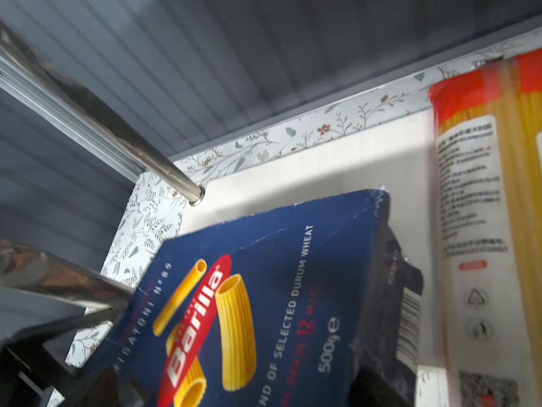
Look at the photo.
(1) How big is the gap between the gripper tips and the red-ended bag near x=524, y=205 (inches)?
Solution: Approx. 7.2 in
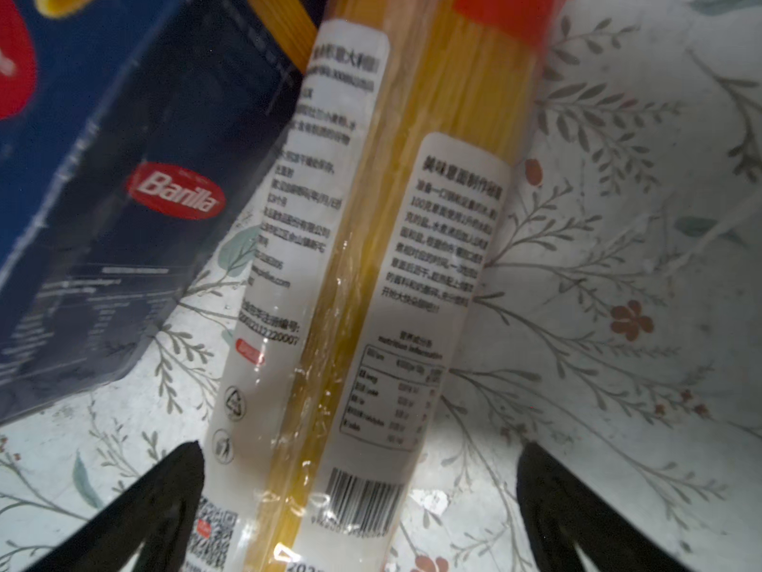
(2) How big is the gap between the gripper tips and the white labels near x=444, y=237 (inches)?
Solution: Approx. 2.7 in
